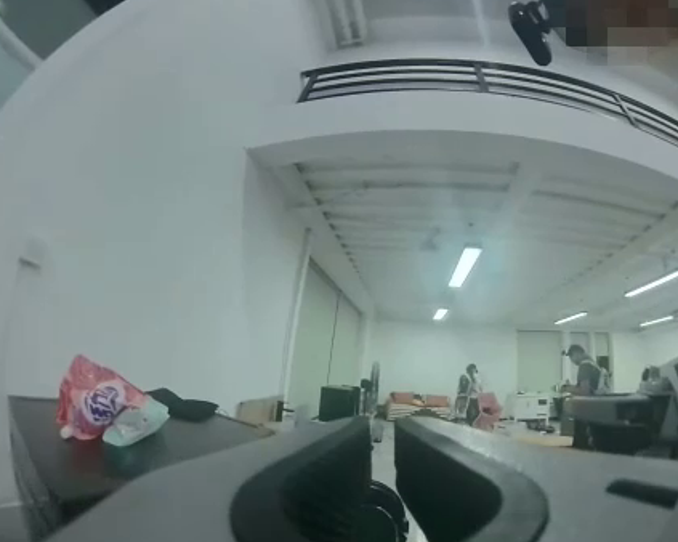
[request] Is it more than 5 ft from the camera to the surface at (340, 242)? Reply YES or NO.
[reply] YES
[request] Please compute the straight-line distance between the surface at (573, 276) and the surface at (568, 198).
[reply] 7.5 ft
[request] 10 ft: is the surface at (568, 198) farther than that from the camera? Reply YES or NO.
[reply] NO
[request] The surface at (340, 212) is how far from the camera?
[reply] The depth is 9.0 ft.
